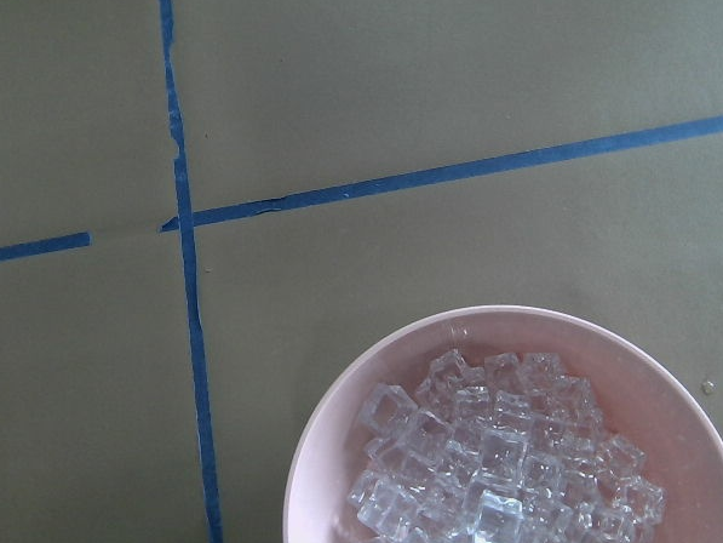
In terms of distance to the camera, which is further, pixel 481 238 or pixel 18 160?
pixel 18 160

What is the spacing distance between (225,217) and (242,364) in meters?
0.101

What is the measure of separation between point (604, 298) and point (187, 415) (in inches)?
11.04

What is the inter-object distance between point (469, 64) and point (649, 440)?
254 millimetres

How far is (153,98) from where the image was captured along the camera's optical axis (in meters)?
0.405

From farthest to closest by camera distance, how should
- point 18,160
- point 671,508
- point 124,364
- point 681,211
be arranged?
point 18,160 → point 124,364 → point 681,211 → point 671,508

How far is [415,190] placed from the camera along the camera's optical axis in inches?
14.63

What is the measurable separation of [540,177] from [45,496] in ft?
1.298

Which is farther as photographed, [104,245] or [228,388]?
[104,245]

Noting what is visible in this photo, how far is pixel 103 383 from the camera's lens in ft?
1.262

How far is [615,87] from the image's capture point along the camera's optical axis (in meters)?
0.362

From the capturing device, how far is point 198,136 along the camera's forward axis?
1.302 ft

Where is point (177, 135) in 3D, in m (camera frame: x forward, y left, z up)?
(0.399, 0.131, 0.097)

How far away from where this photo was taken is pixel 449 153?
0.371 meters

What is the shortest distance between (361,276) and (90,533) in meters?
0.251

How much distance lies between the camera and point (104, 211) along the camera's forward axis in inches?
15.73

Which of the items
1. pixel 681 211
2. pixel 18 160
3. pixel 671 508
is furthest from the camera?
pixel 18 160

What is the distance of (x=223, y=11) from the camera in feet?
1.332

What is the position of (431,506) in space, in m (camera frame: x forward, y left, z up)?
(0.303, -0.038, -0.127)

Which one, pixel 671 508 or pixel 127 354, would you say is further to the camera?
pixel 127 354

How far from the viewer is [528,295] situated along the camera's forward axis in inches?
13.93

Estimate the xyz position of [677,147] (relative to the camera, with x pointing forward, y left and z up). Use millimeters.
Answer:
(352, -199, 78)

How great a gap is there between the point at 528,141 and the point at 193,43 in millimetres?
248
